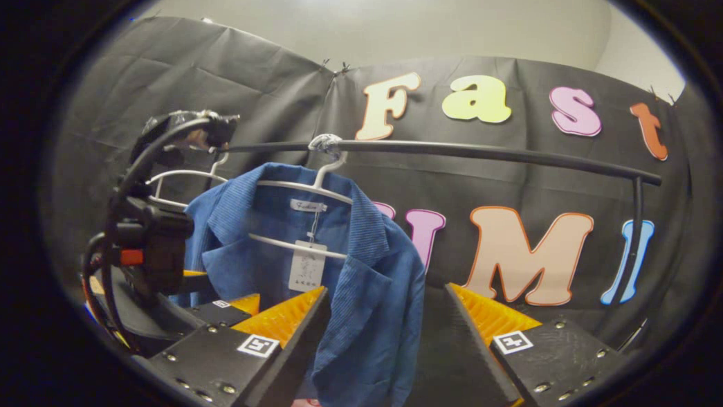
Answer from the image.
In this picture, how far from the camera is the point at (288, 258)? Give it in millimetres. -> 296
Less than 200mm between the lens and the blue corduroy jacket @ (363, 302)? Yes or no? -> no
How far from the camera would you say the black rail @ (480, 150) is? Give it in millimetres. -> 232
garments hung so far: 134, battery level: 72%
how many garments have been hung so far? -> 134 garments have been hung so far.
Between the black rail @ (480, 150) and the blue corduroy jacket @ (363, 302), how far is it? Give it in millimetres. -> 298
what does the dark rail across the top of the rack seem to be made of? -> it looks like it's made of metal.
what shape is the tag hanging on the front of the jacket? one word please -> rectangular
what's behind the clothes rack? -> a black cloth-like backdrop with colorful letters
